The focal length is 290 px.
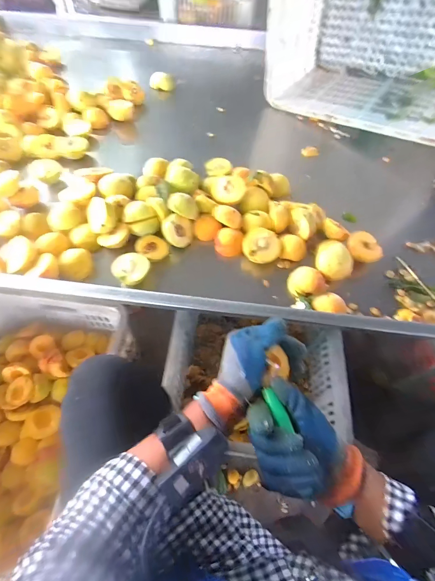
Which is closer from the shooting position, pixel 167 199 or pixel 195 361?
pixel 167 199

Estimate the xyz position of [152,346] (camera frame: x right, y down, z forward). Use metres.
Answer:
(-0.187, 0.163, 0.834)

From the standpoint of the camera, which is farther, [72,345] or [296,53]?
[296,53]

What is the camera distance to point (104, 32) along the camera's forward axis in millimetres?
1053

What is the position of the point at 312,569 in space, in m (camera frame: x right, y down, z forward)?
(0.091, 0.268, 0.272)

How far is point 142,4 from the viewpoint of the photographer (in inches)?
76.37

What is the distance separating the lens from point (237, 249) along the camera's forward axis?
21.63 inches

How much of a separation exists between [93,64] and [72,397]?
125.5 centimetres

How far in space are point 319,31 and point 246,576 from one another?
1.167m

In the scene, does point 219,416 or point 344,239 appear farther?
point 344,239

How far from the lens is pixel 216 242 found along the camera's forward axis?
54.7cm

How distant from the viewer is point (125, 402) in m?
0.418

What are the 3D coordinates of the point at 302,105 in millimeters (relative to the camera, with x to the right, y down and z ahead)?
(236, -511, 805)

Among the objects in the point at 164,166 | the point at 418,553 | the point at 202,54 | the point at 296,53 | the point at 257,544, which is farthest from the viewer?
the point at 202,54

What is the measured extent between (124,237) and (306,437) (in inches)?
17.06

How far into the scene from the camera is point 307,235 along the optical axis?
0.534 metres

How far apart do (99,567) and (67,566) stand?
2.3 centimetres

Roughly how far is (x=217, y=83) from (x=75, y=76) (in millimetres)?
557

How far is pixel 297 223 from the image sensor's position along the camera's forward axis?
1.785ft

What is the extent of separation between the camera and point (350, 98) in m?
0.767

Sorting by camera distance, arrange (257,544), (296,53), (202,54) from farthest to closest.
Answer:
(202,54)
(296,53)
(257,544)

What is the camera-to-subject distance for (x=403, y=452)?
0.525 m

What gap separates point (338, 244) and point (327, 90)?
54.6 centimetres
